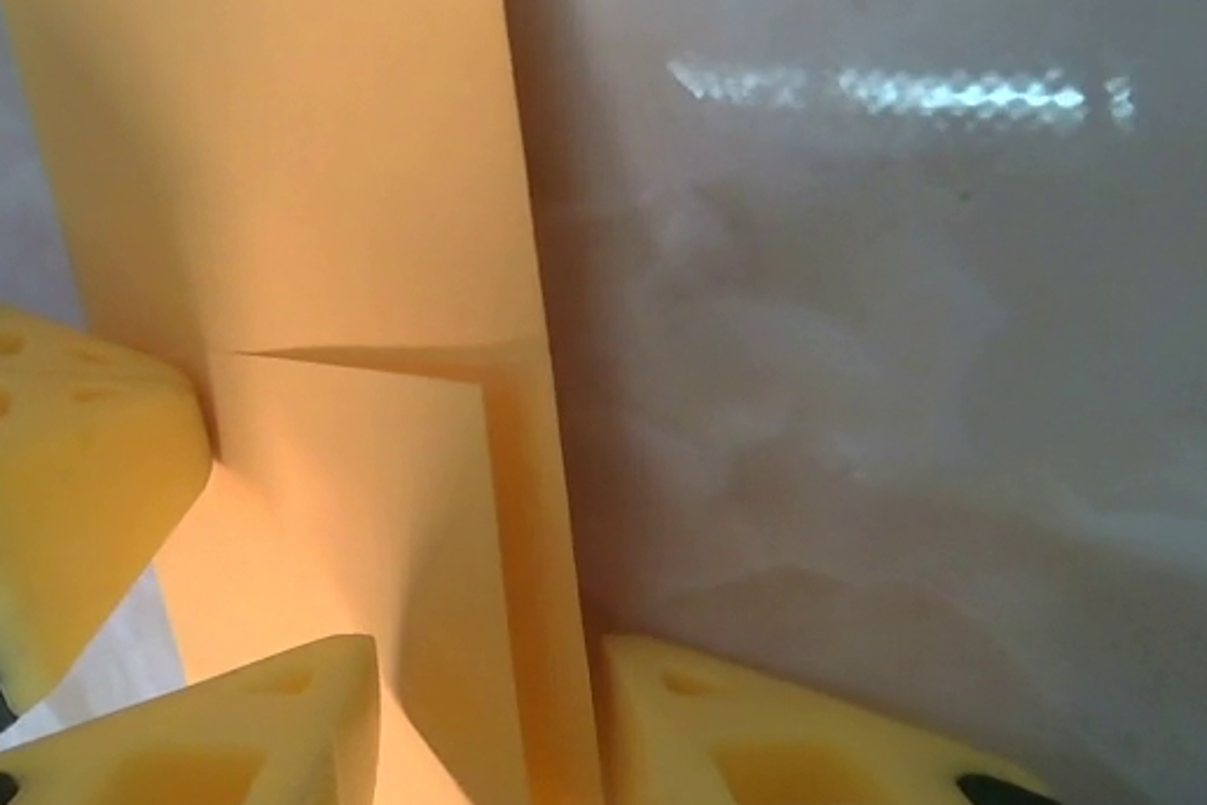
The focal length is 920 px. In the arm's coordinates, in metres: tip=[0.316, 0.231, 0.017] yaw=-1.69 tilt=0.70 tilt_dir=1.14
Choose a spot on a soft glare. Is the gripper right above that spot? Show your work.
Soft glare: pixel (883, 92)
Spot straight below the gripper: (491, 678)
Gap right in the picture ≈ 0.031 m
Gap up in the picture ≈ 0.058 m
Picture right, in the arm's axes = (cos(yaw), sin(yaw)) = (cos(-1.69), sin(-1.69)) = (-0.119, -0.993)
Picture up, in the arm's axes = (-sin(yaw), cos(yaw)) = (0.993, -0.119)
Move = gap right × picture right + gap up × picture up = 0.031 × (-0.119, -0.993) + 0.058 × (0.993, -0.119) = (0.054, -0.038) m
Target = tip + move = (0.316, 0.231) + (0.054, -0.038) = (0.370, 0.193) m
Length of the move = √(0.054² + (-0.038)²) = 0.066 m
Lined up (within 0.02 m)? 0.066 ≥ 0.02, so no
